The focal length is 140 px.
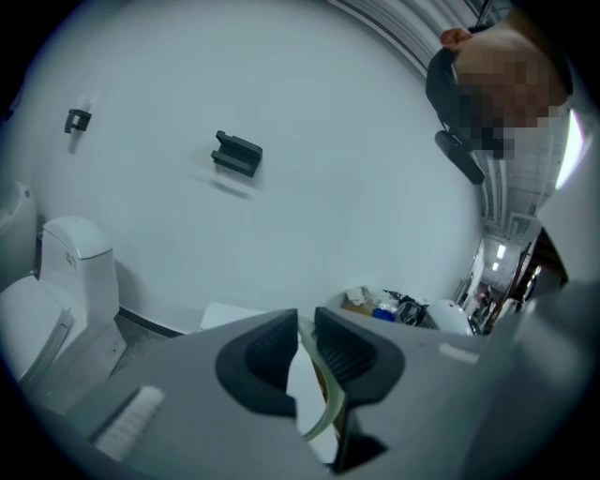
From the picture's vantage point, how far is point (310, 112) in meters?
0.501

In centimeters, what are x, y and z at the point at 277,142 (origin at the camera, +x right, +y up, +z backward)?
(-11.3, 40.9, -50.9)

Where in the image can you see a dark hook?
(235,155)

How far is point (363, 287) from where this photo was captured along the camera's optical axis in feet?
2.745

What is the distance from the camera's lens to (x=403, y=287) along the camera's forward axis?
40.10 inches

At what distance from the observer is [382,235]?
788 mm

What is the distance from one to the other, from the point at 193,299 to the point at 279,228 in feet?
1.934

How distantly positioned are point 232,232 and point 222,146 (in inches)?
14.10

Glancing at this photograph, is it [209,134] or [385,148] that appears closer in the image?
[209,134]

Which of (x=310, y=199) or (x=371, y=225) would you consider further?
(x=371, y=225)

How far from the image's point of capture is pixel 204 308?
2.031 feet

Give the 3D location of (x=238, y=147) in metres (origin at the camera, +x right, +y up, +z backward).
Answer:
(-0.236, 0.334, -0.425)

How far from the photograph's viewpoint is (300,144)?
0.535 meters

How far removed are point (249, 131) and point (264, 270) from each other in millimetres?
615

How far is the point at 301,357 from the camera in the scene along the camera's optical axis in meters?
0.437

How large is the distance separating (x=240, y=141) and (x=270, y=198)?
24.8cm

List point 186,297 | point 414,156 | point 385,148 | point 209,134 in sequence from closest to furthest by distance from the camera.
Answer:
point 209,134, point 186,297, point 385,148, point 414,156

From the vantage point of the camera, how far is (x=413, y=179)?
757 mm
